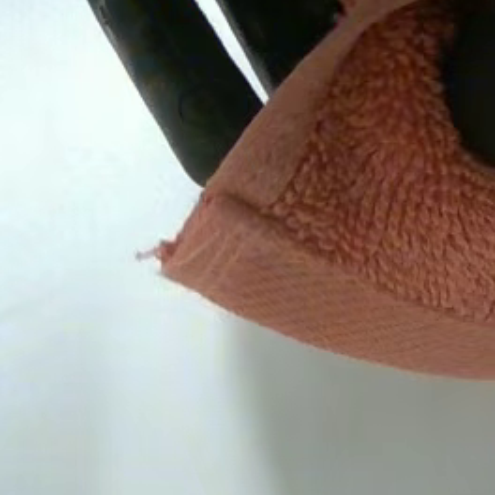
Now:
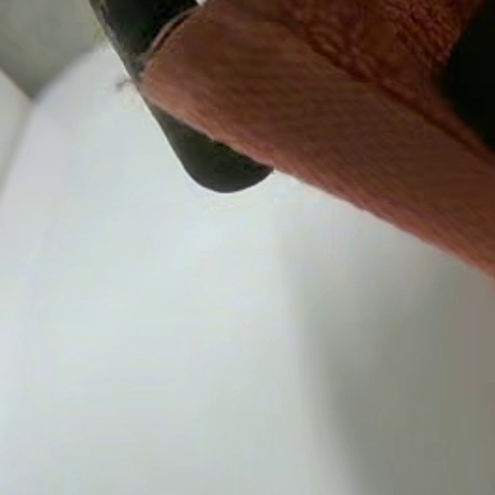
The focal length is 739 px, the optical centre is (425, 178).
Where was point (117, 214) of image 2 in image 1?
[48, 26]
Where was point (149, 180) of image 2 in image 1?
[80, 0]
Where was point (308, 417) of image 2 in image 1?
[194, 186]
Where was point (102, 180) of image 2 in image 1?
out of view
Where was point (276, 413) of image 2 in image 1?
[169, 183]
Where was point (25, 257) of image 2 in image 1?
out of view
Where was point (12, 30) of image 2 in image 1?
out of view
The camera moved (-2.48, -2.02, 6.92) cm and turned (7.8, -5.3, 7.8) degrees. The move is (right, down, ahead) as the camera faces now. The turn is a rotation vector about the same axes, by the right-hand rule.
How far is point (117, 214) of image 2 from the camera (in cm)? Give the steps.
Same point in image 1: (48, 26)
Lens distortion: small
Without the rotation = (48, 26) rotated by (-7.8, 5.3, -7.8) degrees = (125, 177)
Parallax in y = 177 - 214 = -37 px
Pixels from centre = 177 - 178 = -1 px
Depth = (focal length · move down - pixels from centre · move ahead) / parallax = (739 · (-2.02) - (-1) · 6.92) / (-37) = (-1492.78 - (-6.92)) / (-37) = -1485.86 / (-37) = 40.2 cm
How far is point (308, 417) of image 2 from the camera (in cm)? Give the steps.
Same point in image 1: (194, 186)
Lens distortion: small
Without the rotation = (194, 186) rotated by (-7.8, 5.3, -7.8) degrees = (274, 312)
Parallax in y = 312 - 417 = -105 px
Pixels from centre = 312 - 178 = 134 px
Depth = (focal length · move down - pixels from centre · move ahead) / parallax = (739 · (-2.02) - 134 · 6.92) / (-105) = (-1492.78 - 927.28) / (-105) = -2420.06 / (-105) = 23.0 cm
